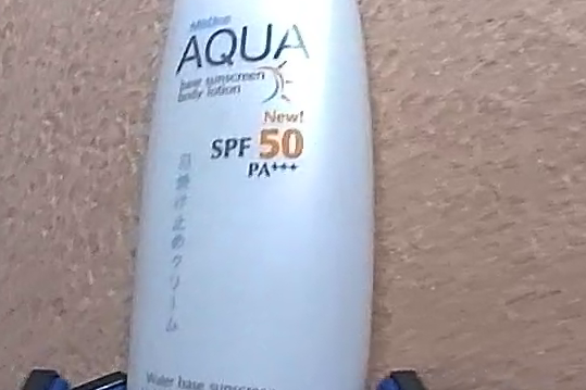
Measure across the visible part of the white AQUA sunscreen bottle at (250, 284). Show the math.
Physical span ~ 4.5 cm
Edge pixels: (134, 277), (372, 293)
Apparent span = sqrt((372 - 134)**2 + (293 - 277)**2) = 239 px
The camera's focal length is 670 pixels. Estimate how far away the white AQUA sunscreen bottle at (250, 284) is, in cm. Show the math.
Distance from the camera = focal length * physical span / apparent span = 670 * 4.5 / 239 = 12.6 cm
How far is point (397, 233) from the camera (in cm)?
13.1
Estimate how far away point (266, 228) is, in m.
0.116
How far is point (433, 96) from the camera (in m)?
0.131
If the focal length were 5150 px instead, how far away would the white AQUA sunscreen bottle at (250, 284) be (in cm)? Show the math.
Distance from the camera = focal length * physical span / apparent span = 5150 * 4.5 / 239 = 97.0 cm
